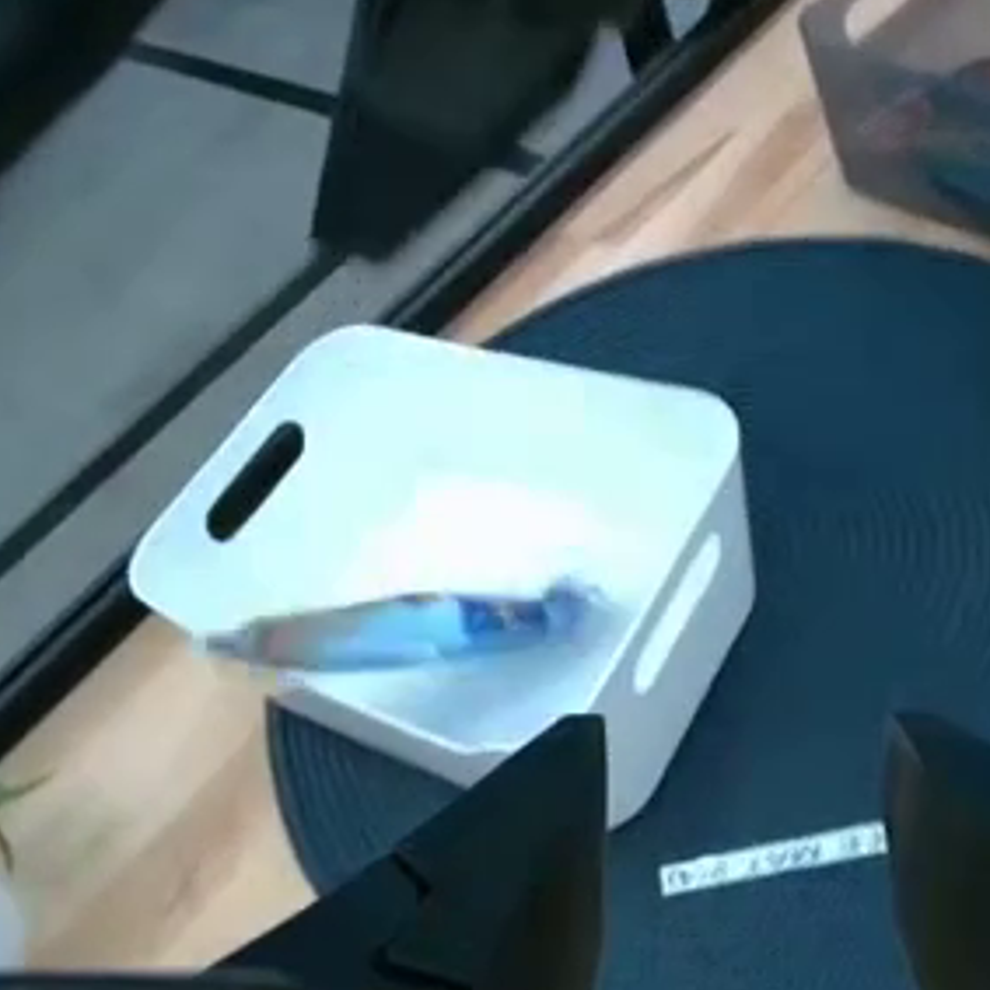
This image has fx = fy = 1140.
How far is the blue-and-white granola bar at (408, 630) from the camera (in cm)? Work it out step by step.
True span ≈ 13.0 cm
Edge pixels: (227, 653), (591, 608)
Apparent span = √((591 − 227)² + (653 − 608)²) = 367 px
Depth = focal length × true span ÷ apparent span = 1140 × 13.0 ÷ 367 = 40.4 cm
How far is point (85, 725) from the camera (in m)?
0.473
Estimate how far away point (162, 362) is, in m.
2.071
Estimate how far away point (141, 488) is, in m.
1.875
